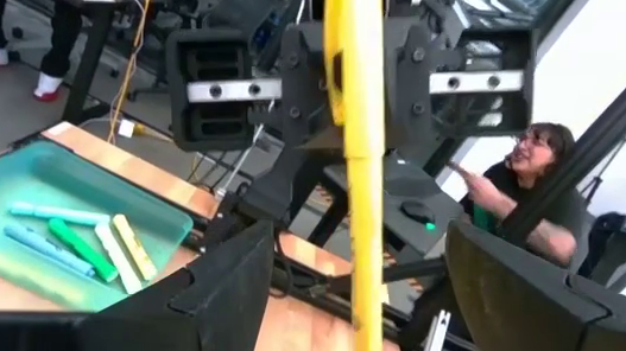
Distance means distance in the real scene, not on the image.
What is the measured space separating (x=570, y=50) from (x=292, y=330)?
124.87 inches

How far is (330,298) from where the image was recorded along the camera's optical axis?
0.69 metres

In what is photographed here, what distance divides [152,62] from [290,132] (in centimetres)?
314.6

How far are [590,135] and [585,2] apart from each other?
10.007ft

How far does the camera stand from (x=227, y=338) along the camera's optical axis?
0.07 meters

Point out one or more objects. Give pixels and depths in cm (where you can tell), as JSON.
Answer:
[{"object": "person", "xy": [536, 157]}, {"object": "teal tray", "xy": [4, 190], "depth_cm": 53.3}]

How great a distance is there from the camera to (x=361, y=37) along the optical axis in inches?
4.48

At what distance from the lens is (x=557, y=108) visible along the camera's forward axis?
2.82m

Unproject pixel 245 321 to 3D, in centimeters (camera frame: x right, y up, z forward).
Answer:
(-1.4, -3.1, 8.3)

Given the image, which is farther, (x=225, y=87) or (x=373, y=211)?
(x=225, y=87)

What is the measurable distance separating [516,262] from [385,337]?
70.4 cm

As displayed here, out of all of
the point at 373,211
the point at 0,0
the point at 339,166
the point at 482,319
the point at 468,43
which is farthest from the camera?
the point at 0,0

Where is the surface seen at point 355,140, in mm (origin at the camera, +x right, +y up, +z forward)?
(13, 11, 119)

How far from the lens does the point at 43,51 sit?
2.38 metres

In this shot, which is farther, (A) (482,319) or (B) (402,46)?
(B) (402,46)

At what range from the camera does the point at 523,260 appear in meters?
0.07

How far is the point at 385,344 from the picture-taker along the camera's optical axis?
27.54 inches

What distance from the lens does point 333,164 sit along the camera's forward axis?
1.10m
